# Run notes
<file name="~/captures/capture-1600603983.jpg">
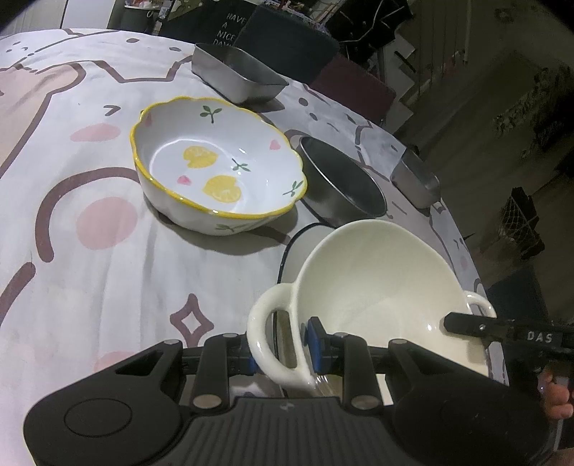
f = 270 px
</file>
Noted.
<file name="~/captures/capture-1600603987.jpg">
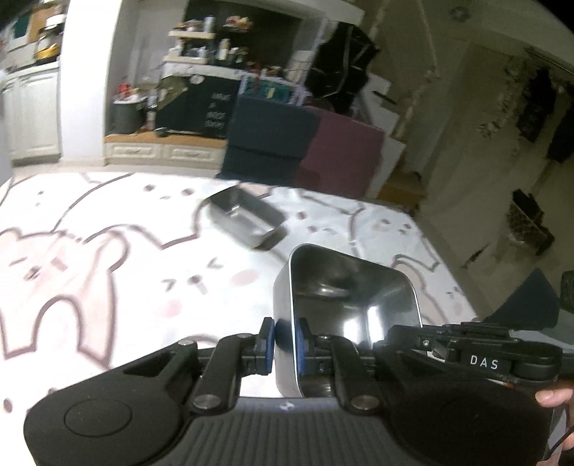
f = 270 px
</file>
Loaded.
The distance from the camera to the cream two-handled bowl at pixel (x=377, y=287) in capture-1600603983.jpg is 19cm.
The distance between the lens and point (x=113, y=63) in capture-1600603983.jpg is 25cm.
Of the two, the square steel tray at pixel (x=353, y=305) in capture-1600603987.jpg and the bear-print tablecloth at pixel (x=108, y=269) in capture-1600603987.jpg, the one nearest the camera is the square steel tray.
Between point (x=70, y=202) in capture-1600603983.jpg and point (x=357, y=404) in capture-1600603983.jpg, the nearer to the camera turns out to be point (x=357, y=404) in capture-1600603983.jpg.
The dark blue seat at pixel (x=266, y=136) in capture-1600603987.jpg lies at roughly 116cm from the camera.
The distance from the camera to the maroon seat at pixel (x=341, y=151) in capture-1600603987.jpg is 203cm.
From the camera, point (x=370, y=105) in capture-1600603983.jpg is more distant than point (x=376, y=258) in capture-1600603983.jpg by 165cm.
